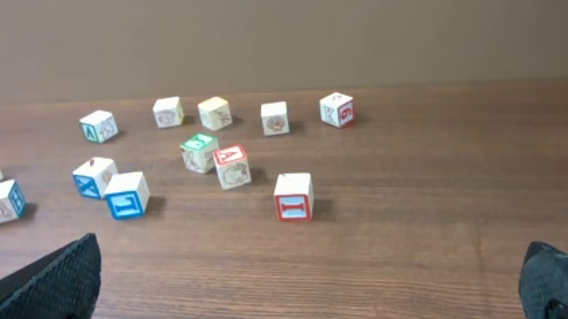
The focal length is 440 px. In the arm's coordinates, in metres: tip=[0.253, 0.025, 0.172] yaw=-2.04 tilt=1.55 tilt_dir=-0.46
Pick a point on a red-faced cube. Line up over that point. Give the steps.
Red-faced cube: at (232, 164)
Spot straight below the gripper: below the picture
Gap right in the picture ≈ -0.096 m
Gap up in the picture ≈ 0.290 m
Picture right, in the arm's axes = (cos(yaw), sin(yaw)) = (cos(-2.04), sin(-2.04)) = (-0.452, -0.892)
Picture up, in the arm's axes = (-sin(yaw), cos(yaw)) = (0.892, -0.452)
Move = gap right × picture right + gap up × picture up = -0.096 × (-0.452, -0.892) + 0.290 × (0.892, -0.452) = (0.302, -0.045) m
Target = tip + move = (0.253, 0.025) + (0.302, -0.045) = (0.555, -0.020) m
Length of the move = √(0.302² + (-0.045)²) = 0.305 m
Lined up before moving (within 0.02 m)? 0.305 ≥ 0.02, so no
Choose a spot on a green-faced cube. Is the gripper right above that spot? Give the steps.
Green-faced cube: at (198, 152)
Spot straight below the gripper: below the picture
Gap right in the picture ≈ -0.137 m
Gap up in the picture ≈ 0.319 m
Picture right, in the arm's axes = (cos(yaw), sin(yaw)) = (cos(-2.04), sin(-2.04)) = (-0.452, -0.892)
Picture up, in the arm's axes = (-sin(yaw), cos(yaw)) = (0.892, -0.452)
Move = gap right × picture right + gap up × picture up = -0.137 × (-0.452, -0.892) + 0.319 × (0.892, -0.452) = (0.346, -0.022) m
Target = tip + move = (0.253, 0.025) + (0.346, -0.022) = (0.599, 0.003) m
Length of the move = √(0.346² + (-0.022)²) = 0.347 m
Lined up (within 0.02 m)? 0.347 ≥ 0.02, so no
